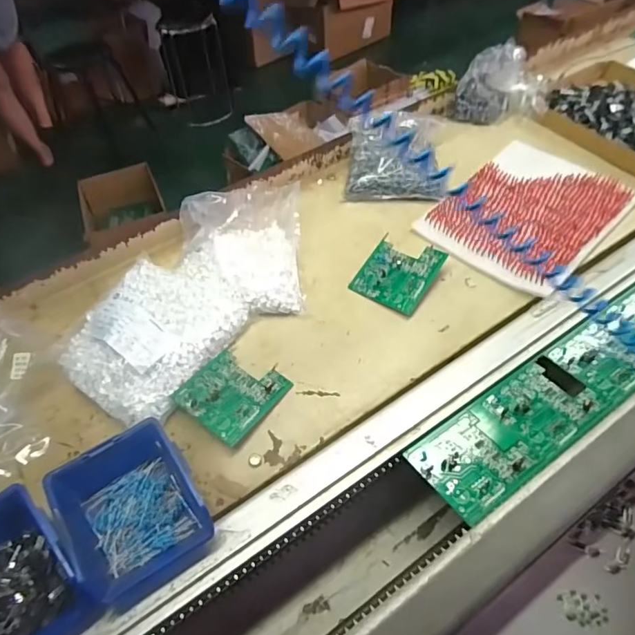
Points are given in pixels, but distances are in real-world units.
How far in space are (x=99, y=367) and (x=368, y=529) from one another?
365 millimetres

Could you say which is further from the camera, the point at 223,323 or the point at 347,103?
the point at 347,103

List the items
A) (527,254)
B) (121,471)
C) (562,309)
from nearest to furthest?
(121,471), (562,309), (527,254)

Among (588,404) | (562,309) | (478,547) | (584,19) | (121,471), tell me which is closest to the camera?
(478,547)

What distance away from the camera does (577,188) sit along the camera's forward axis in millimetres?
759

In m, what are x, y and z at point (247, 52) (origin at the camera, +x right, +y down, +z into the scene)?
(-0.358, -1.281, 2.402)

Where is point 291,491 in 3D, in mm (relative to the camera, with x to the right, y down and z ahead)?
(-28, 176, 463)

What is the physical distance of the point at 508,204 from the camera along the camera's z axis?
2.452ft

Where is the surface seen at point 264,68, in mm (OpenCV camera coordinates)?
(-283, -1262, 2518)

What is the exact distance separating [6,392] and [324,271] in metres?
0.420

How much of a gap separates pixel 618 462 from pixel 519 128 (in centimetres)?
62.1

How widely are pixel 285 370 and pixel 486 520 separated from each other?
26.8cm

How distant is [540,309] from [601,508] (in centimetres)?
23.6

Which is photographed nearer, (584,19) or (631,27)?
(631,27)

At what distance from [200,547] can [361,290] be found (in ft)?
1.227

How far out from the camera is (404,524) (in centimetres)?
54.8

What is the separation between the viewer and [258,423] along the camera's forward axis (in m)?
0.525

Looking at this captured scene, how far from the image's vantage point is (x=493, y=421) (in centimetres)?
51.8

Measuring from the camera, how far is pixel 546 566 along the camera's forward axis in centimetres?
45.7

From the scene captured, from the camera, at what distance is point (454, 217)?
72.6cm

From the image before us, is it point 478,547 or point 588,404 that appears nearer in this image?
point 478,547

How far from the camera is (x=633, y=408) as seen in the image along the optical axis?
0.502 m

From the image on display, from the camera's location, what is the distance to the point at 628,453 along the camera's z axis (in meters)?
0.481
